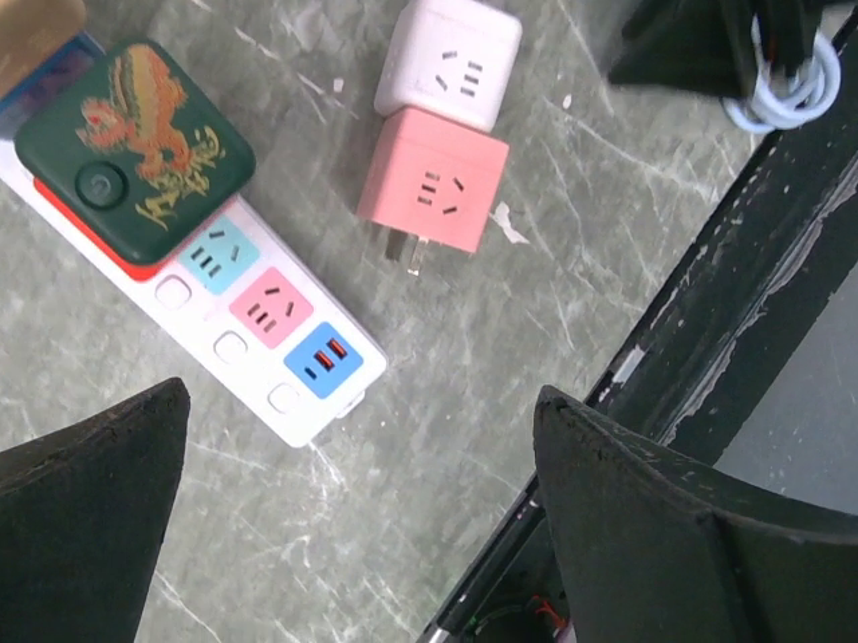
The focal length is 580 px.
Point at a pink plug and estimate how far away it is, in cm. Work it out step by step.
Pixel: (439, 161)
Opposite edges: (414, 235), (452, 122)
Size in the image = √((452 − 414)² + (235 − 122)²) = 119 px
True size ≈ 5.9 cm
Depth = focal length × true size / size in the image = 580 × 5.9 / 119 = 28.8 cm
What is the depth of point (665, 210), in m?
0.389
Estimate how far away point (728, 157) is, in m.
0.389
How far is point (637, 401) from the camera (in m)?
0.415
